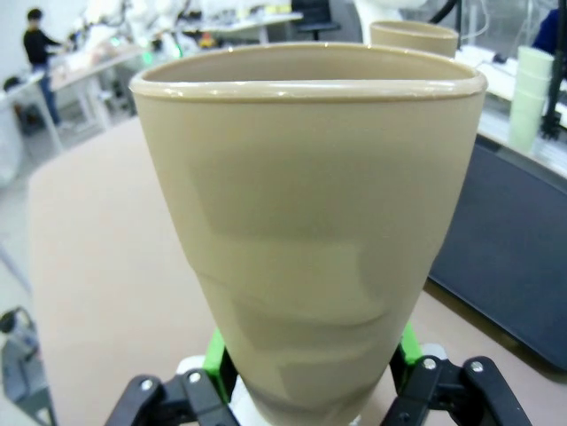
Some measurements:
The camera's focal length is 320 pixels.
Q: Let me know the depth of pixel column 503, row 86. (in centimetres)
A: Somewhere near 78.7 centimetres.
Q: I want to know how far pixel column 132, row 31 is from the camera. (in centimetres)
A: Roughly 207.9 centimetres from the viewpoint.
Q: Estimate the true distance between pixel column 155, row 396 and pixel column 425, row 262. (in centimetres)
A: The distance is about 8.4 centimetres.
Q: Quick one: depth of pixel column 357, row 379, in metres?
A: It's about 0.094 metres away.
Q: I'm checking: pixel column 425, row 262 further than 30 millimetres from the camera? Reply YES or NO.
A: YES
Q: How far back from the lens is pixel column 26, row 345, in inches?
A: 25.9 inches or so.
